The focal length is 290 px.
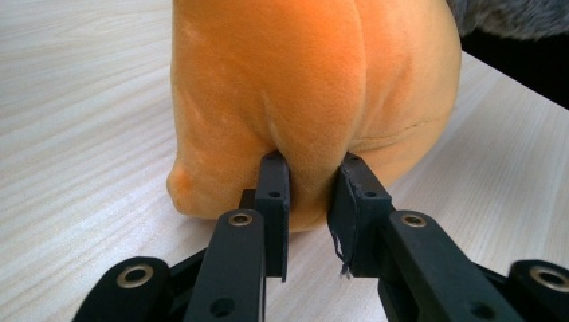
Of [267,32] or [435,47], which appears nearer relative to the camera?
[267,32]

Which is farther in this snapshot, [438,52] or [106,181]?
[106,181]

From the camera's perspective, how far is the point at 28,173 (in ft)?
0.45

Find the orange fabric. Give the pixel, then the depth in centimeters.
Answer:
[316,86], 7.4 centimeters

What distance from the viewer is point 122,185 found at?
0.14 m

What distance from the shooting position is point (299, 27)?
0.236ft

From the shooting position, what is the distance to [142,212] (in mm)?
139

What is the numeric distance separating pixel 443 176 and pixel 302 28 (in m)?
0.17

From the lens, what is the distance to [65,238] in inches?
4.89

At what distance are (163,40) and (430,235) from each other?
23.3 cm

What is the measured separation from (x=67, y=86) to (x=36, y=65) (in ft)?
0.09

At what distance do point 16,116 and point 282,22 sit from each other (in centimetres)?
16.6

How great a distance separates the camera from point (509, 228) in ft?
0.60

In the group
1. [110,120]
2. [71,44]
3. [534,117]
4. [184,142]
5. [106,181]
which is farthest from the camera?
[534,117]

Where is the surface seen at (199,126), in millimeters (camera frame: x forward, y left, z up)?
(91, 27, 11)

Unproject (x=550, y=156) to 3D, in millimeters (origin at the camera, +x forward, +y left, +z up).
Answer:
(242, -223, 4)

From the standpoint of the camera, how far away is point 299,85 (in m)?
0.07

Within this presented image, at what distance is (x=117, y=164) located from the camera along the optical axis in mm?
151
